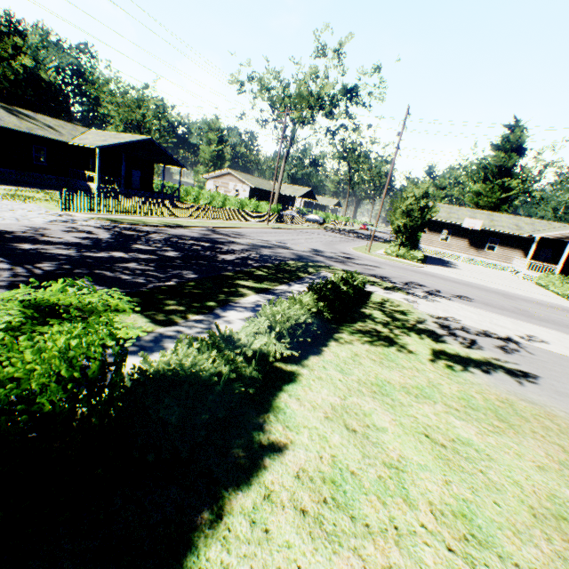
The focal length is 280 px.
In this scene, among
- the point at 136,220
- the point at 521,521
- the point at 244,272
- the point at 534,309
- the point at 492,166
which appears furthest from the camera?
the point at 492,166

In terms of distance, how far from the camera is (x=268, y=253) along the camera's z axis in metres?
16.2

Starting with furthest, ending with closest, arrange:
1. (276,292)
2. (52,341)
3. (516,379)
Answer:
(276,292)
(516,379)
(52,341)

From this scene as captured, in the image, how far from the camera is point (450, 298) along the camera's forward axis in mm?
14141

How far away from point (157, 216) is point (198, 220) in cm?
335

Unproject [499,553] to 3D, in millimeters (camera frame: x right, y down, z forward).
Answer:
(2224, 2786, 2947)

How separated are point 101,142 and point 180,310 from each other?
96.0 ft

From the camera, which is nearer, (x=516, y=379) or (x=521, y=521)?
(x=521, y=521)

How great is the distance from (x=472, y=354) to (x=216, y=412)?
24.2 feet

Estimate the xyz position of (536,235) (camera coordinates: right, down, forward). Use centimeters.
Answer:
(2409, -472, 2719)

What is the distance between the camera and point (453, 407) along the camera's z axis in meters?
5.29

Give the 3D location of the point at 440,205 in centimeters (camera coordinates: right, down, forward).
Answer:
(2123, -1071, 3872)

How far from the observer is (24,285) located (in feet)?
8.59

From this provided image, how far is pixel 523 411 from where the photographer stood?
5629mm

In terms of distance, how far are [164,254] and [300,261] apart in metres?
6.84

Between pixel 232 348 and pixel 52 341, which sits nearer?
pixel 52 341

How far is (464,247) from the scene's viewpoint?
3466 cm

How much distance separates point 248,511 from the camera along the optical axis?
2.87m

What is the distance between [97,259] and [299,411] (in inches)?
344

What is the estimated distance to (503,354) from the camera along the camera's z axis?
8.37m

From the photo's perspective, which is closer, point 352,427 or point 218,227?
point 352,427

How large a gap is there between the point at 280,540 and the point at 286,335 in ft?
10.6

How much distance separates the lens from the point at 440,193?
226 ft
